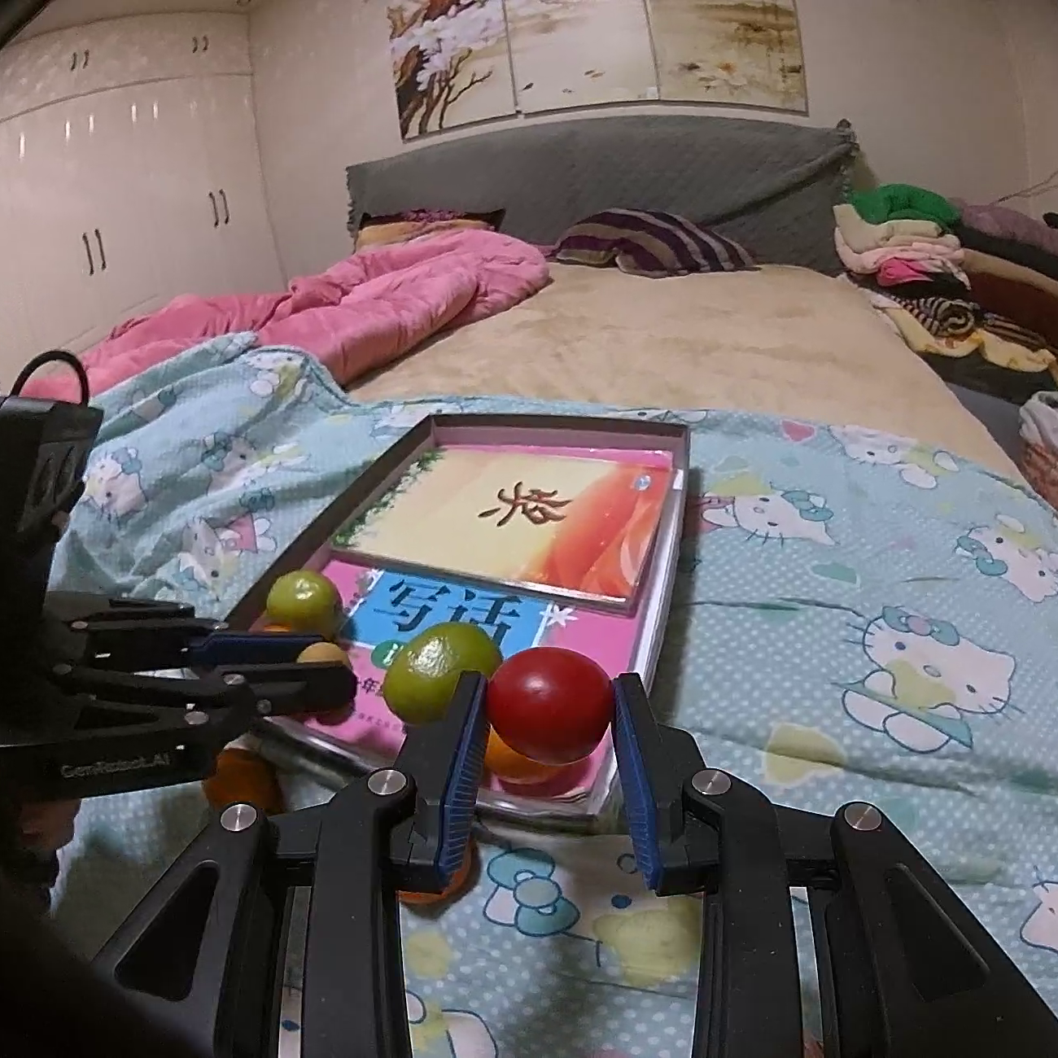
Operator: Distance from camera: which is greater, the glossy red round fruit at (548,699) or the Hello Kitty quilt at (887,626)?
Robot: That's the Hello Kitty quilt.
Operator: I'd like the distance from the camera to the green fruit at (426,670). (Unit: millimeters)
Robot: Somewhere near 197 mm.
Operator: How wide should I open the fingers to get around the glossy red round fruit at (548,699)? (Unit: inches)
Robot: That'd be about 1.1 in.
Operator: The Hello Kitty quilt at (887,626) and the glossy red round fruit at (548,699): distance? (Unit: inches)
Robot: roughly 8.3 in
